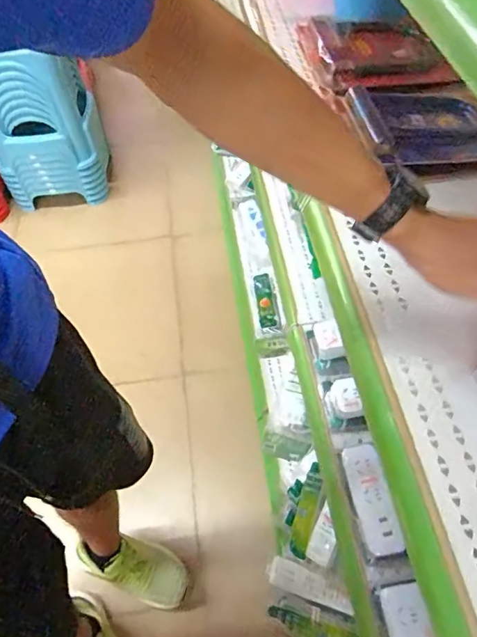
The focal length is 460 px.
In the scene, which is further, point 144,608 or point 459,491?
point 144,608

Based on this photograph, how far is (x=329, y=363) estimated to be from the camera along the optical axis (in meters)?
0.811

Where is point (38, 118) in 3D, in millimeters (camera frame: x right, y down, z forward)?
(-676, -675, 1556)

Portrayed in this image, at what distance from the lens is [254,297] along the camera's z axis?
1350 mm

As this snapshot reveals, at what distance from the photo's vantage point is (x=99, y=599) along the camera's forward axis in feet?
3.574

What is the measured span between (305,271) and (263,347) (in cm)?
36.5

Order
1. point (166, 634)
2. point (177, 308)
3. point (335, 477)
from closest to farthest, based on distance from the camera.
point (335, 477) → point (166, 634) → point (177, 308)

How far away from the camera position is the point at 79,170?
1.716m

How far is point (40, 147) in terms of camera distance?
5.306 ft

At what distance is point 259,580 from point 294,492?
0.899 ft

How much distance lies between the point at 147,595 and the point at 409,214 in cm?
102.0

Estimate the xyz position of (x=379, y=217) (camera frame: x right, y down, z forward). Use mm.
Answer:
(116, -83, 382)

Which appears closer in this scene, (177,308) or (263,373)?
(263,373)

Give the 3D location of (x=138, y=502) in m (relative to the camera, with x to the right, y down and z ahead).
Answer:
(-0.269, 0.492, 1.254)

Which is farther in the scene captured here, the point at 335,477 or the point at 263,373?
the point at 263,373

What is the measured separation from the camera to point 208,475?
1.334 meters

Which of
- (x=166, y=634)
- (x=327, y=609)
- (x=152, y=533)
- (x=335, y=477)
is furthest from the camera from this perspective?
(x=152, y=533)

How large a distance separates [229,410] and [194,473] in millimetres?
205

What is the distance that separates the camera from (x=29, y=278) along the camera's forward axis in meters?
0.456

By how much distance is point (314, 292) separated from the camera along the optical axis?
0.925 meters

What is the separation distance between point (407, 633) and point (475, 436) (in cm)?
31.5

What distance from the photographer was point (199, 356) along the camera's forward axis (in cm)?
153.0

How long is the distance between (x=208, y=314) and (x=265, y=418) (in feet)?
1.928
